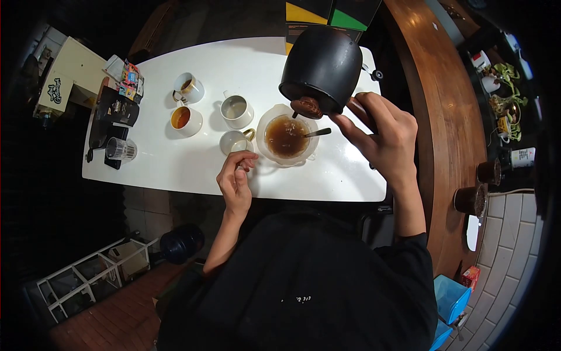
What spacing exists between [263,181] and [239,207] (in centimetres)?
19.7

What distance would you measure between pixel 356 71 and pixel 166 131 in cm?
61.6

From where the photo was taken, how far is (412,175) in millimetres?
192

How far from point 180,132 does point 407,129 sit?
613 mm

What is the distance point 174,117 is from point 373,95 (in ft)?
1.792

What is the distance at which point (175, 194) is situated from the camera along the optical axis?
1511mm

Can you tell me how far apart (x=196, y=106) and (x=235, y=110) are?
15.6 centimetres

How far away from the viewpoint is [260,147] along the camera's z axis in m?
0.347

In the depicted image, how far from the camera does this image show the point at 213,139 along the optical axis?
55.2 cm

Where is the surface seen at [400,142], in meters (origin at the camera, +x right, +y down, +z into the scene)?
(0.124, -0.032, 0.142)

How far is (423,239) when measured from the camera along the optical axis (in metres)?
0.233

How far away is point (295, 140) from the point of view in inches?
14.16

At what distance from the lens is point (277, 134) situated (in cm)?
36.3

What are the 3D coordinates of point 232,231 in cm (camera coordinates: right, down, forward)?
(-8.8, 11.7, 35.5)

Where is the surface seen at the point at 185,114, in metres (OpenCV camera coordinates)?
(-0.294, -0.201, 0.519)

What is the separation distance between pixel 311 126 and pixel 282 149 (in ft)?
0.248

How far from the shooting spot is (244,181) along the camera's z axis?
292mm

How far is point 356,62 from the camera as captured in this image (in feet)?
0.501
